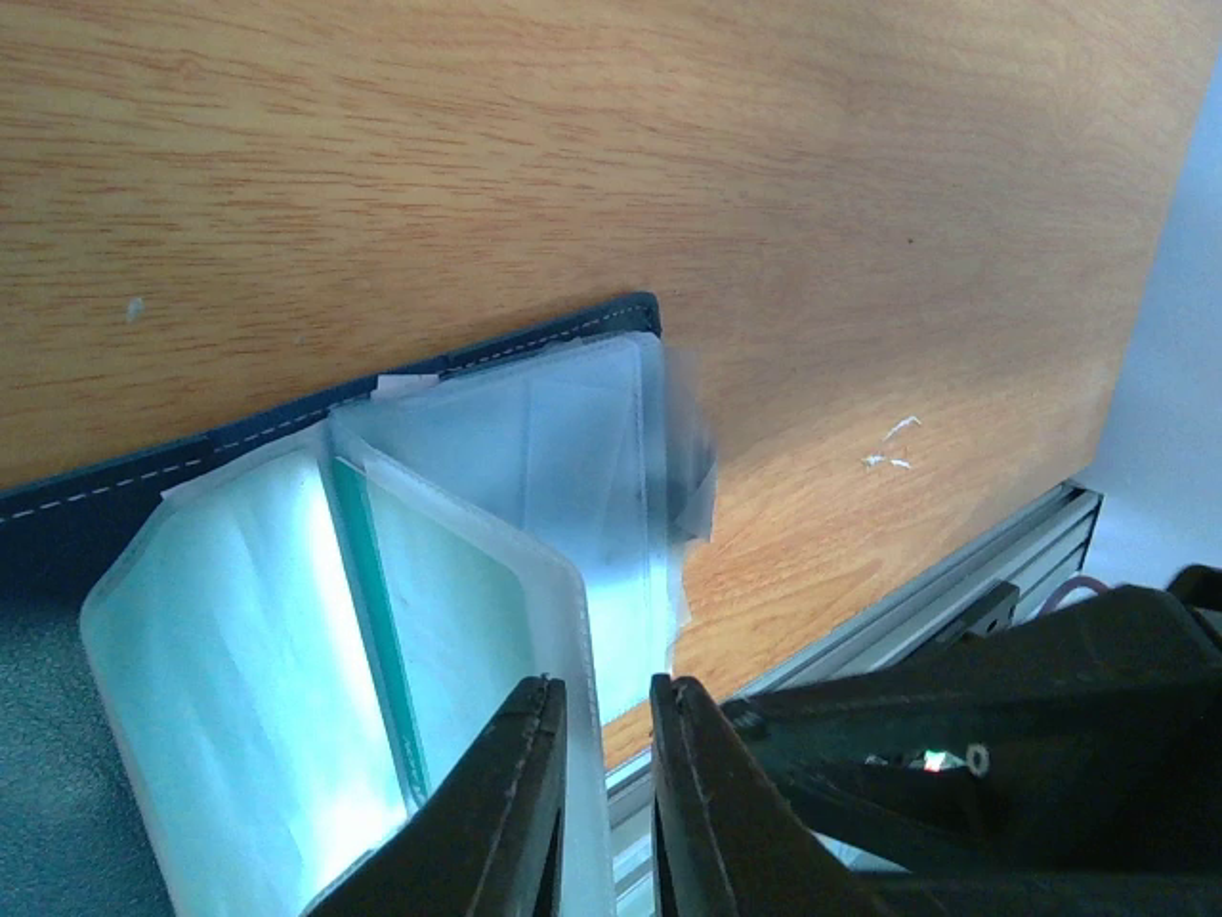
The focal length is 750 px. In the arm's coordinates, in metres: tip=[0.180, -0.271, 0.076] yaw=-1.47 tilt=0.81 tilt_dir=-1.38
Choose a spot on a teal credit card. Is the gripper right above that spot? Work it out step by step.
Teal credit card: pixel (411, 633)
Spot straight below the gripper: (458, 614)
Error right in the image ≈ 0.003 m
Error up in the image ≈ -0.016 m
Image right, in the arm's axes = (cos(yaw), sin(yaw)) = (cos(-1.47), sin(-1.47)) = (0.101, -0.995)
Image up, in the arm's axes = (-sin(yaw), cos(yaw)) = (0.995, 0.101)
Move = error right * image right + error up * image up = 0.003 * (0.101, -0.995) + (-0.016) * (0.995, 0.101) = (-0.016, -0.005) m
Target = tip + move = (0.180, -0.271) + (-0.016, -0.005) = (0.164, -0.276) m
Length of the move = sqrt((-0.016)^2 + (-0.005)^2) = 0.017 m
Lined up (within 0.02 m)? 0.017 < 0.02, so yes
